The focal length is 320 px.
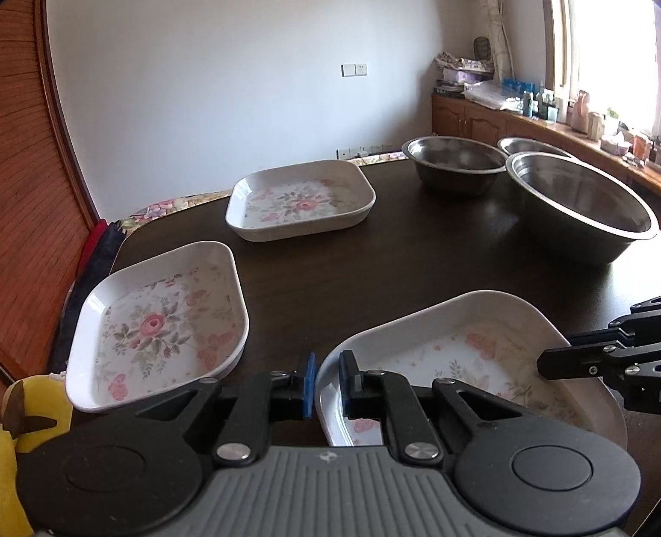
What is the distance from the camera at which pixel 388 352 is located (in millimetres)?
173

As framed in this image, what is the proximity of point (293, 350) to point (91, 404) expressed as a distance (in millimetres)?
139

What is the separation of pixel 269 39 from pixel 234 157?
763 mm

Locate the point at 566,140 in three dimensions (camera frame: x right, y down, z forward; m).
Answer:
(1.037, -0.586, 1.042)

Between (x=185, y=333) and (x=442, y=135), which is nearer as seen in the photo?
(x=185, y=333)

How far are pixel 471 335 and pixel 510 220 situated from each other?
0.164 m

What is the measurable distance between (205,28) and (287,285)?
1.881 meters

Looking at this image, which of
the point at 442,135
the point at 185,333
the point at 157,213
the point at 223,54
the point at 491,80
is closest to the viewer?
the point at 185,333

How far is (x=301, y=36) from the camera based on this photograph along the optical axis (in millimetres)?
1501

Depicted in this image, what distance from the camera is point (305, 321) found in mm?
202

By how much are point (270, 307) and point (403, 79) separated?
2091mm

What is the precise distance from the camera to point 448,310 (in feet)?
0.586

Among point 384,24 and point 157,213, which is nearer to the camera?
point 157,213

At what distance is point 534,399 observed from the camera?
0.140m

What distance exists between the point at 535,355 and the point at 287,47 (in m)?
1.952

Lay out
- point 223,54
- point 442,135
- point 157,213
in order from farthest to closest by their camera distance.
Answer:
point 442,135 → point 223,54 → point 157,213

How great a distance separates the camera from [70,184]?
0.770 metres

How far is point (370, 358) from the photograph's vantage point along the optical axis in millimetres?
170

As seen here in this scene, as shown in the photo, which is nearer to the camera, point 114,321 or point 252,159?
point 114,321

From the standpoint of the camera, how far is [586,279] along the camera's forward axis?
20.8 centimetres

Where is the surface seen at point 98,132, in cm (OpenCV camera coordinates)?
(-141.0, -85.4, 143.3)

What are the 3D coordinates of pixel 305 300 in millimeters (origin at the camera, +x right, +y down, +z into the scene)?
(-17, 22, 217)

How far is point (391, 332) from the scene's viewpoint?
6.65 inches
